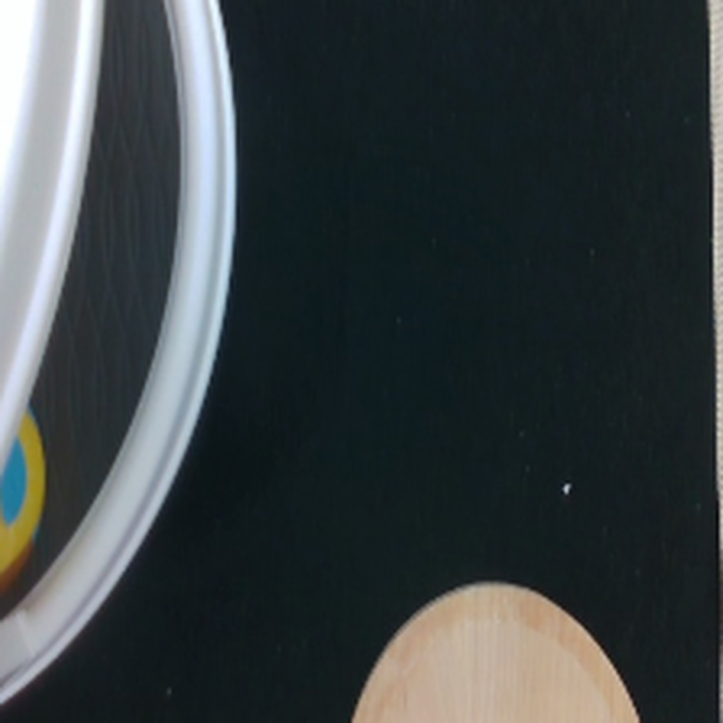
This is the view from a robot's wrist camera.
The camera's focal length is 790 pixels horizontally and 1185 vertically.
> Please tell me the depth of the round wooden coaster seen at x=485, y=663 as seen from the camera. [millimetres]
323 millimetres
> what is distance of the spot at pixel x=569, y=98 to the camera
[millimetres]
334 millimetres
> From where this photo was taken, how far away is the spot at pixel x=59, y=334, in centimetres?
32.6 centimetres
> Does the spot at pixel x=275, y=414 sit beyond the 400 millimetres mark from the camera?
no
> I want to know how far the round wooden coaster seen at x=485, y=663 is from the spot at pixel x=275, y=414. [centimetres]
10.9 centimetres
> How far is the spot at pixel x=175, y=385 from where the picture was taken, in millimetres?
313 millimetres
